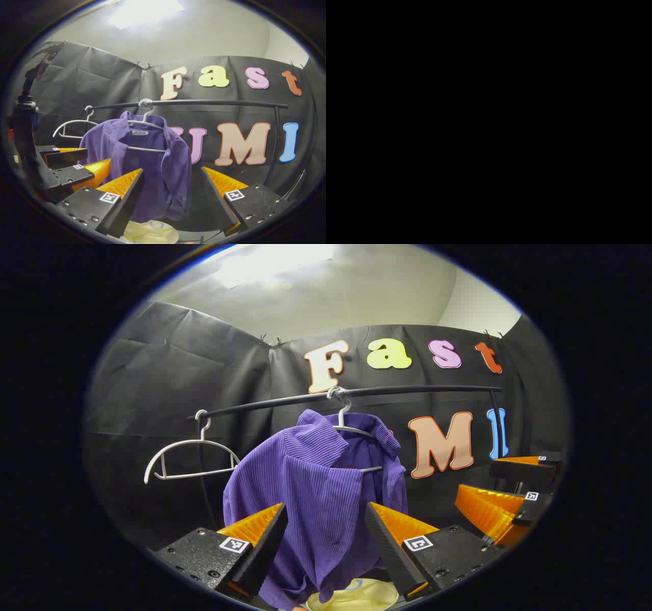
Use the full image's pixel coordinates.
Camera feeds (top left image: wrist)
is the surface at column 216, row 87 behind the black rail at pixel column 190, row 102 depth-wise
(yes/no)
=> yes
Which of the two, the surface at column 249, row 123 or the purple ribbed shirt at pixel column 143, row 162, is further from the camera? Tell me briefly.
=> The surface at column 249, row 123, by depth.
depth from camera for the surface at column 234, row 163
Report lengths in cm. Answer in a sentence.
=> The depth is 50.8 cm.
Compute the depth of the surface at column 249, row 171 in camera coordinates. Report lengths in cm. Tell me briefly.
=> Looks like 44.0 cm.
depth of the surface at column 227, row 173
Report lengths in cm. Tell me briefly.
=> 51.6 cm.
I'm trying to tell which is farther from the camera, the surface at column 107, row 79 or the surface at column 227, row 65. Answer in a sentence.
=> I think the surface at column 107, row 79.
